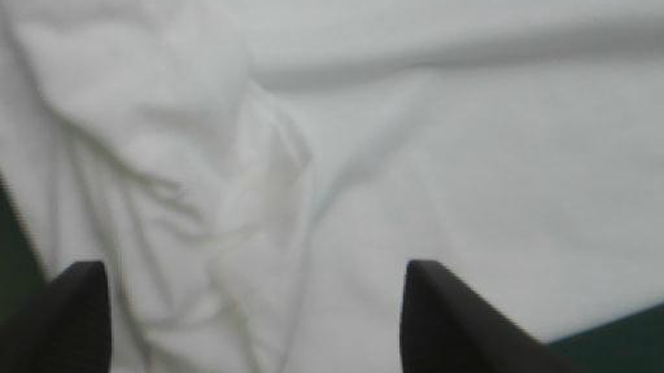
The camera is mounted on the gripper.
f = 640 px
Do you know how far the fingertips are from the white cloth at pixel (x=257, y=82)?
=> 0.123 metres.
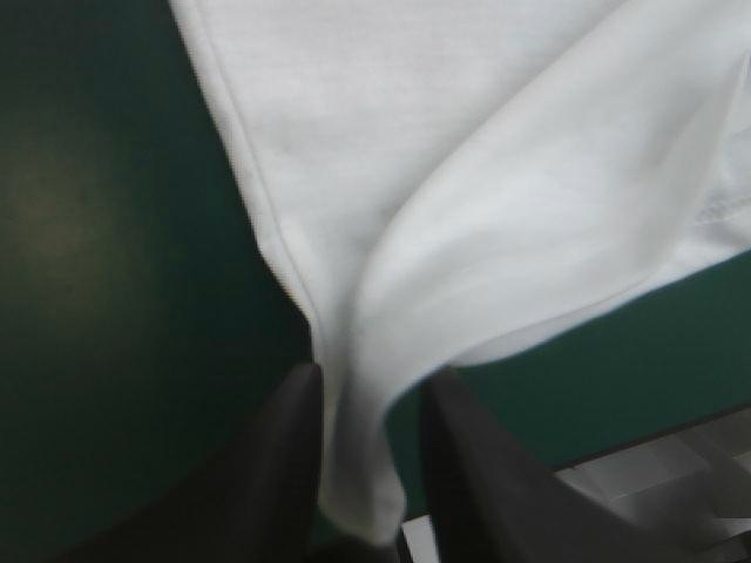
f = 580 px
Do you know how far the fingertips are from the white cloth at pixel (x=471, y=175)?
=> 0.061 metres.
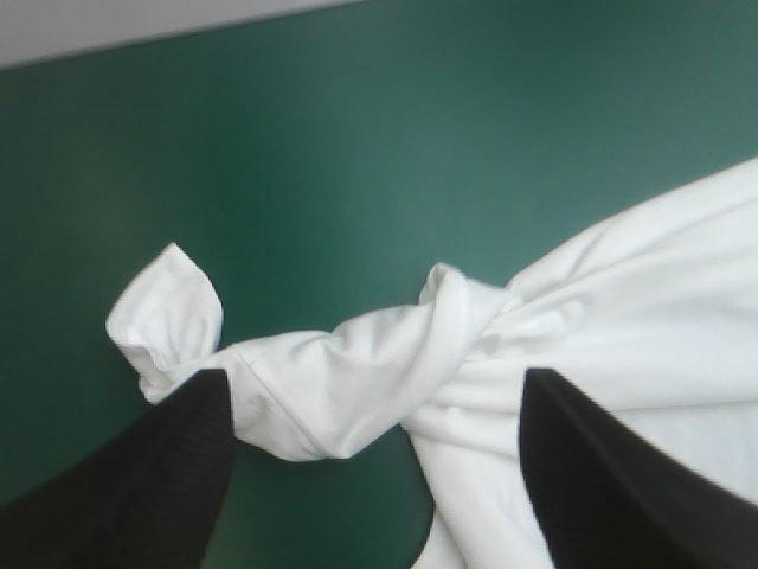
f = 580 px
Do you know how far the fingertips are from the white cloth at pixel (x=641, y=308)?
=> 0.243 metres.
